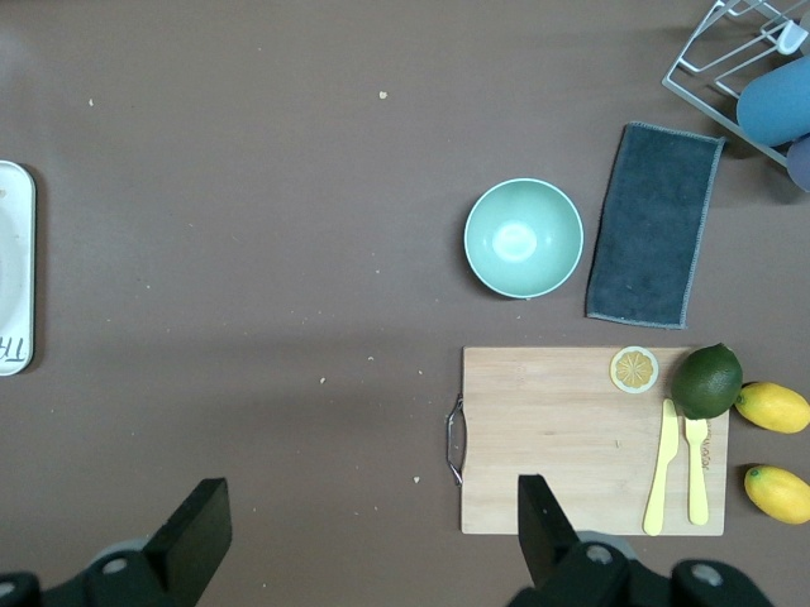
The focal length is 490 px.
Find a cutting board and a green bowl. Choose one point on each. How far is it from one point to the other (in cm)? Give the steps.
Cutting board: pixel (547, 414), depth ≈ 60.1 cm
Green bowl: pixel (524, 239), depth ≈ 58.8 cm
Difference across the image ≈ 21.5 cm
Depth difference = 60.1 - 58.8 = 1.3 cm
Total distance = sqrt(difference across the image^2 + depth difference^2) = sqrt(21.5^2 + 1.3^2) = 21.5 cm
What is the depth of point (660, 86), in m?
0.59
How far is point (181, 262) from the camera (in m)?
0.60
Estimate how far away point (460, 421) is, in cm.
60.9
